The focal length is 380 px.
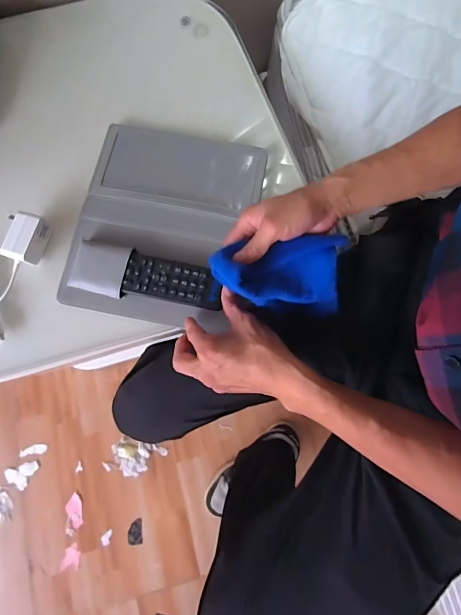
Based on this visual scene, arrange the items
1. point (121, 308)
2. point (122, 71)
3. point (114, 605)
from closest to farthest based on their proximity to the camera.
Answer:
point (121, 308)
point (122, 71)
point (114, 605)

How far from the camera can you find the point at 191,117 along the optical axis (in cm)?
73.7

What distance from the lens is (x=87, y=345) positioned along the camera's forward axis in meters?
0.50

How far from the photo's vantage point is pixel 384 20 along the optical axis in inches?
22.02

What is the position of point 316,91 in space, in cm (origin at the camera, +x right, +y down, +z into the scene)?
(14.4, -36.7, 57.5)

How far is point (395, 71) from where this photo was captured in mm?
557

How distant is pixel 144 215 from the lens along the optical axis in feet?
1.61

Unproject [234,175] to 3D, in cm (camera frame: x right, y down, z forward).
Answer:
(0.6, -18.5, 48.9)

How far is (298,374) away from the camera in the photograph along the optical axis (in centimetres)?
39.4

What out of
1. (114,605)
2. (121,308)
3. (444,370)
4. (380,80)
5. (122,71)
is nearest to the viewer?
(444,370)

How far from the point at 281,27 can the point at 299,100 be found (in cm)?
15.7

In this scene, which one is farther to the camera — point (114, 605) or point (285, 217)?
point (114, 605)

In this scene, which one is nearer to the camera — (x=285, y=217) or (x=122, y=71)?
(x=285, y=217)

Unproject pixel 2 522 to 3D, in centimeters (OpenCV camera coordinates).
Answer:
(-55.0, 48.8, 103.2)

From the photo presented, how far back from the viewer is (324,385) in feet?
1.28

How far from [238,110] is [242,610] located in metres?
0.79

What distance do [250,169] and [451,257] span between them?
0.27 meters

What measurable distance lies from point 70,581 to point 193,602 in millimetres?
289

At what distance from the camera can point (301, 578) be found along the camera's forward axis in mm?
535

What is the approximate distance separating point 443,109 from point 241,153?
33.5cm

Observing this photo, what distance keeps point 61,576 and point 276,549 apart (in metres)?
0.70

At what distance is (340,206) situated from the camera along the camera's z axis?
1.302ft

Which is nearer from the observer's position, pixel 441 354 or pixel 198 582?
pixel 441 354
